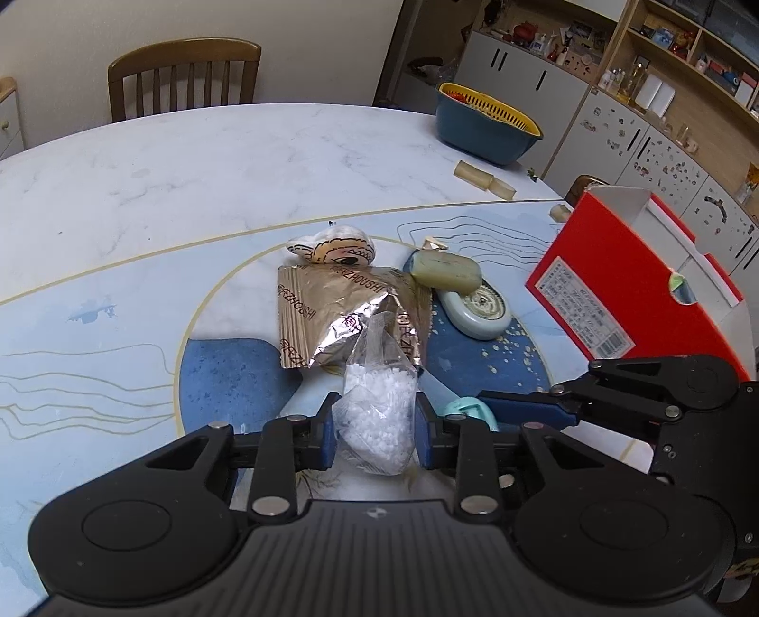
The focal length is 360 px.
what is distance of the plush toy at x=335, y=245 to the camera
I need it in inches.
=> 8.5 in
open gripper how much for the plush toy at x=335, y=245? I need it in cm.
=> 2.6 cm
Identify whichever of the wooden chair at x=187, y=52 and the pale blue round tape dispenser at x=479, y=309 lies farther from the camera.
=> The wooden chair
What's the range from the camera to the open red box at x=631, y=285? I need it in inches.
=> 8.6 in
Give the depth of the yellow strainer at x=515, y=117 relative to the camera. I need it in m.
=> 0.525 m
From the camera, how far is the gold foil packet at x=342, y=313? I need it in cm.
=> 18.7 cm
